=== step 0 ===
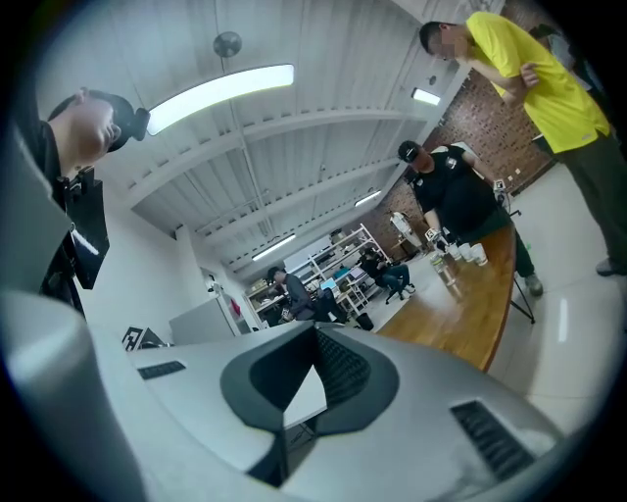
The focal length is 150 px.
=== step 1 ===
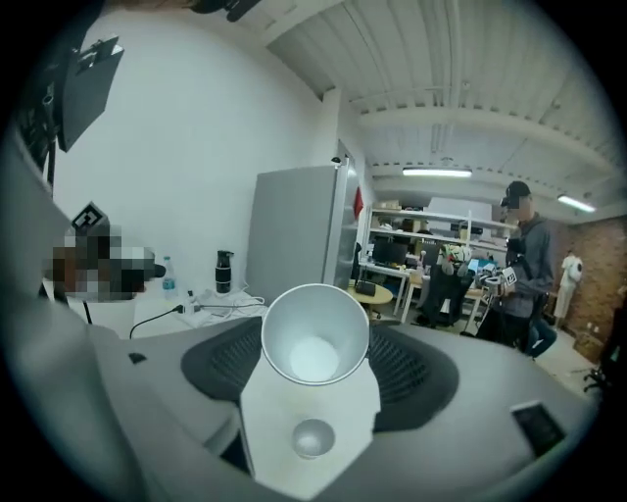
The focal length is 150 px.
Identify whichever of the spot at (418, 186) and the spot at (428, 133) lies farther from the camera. spot at (418, 186)
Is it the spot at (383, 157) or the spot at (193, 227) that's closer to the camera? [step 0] spot at (193, 227)
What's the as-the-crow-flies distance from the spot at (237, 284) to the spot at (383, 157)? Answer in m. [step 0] 5.23
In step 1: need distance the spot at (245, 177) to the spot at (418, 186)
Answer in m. 3.60
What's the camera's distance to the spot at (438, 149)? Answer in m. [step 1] 1.83
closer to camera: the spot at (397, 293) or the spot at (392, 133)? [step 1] spot at (392, 133)
